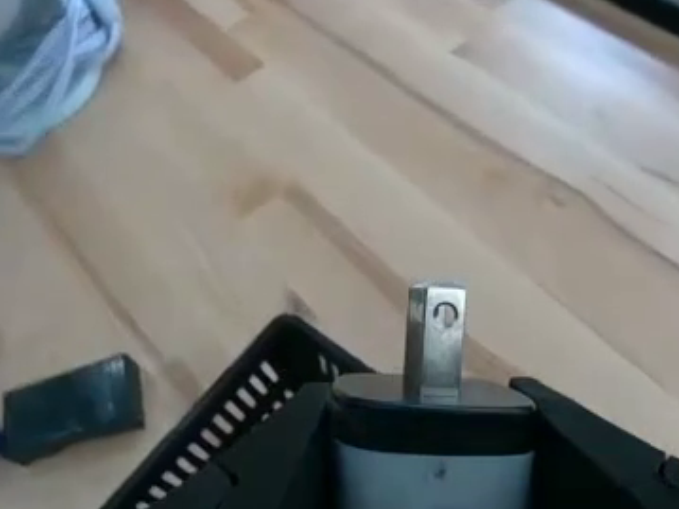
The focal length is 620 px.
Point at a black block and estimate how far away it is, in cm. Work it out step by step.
Position in the image: (82, 405)
Edge pixels: (4, 430), (141, 387)
Size in pixels = √((141 − 4)² + (430 − 387)²) = 144 px
Physical size ≈ 6.4 cm
Distance = focal length × physical size / size in pixels = 620 × 6.4 / 144 = 27.6 cm
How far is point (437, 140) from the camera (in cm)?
35.1
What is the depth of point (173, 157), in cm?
37.3
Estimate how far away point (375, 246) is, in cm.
32.1
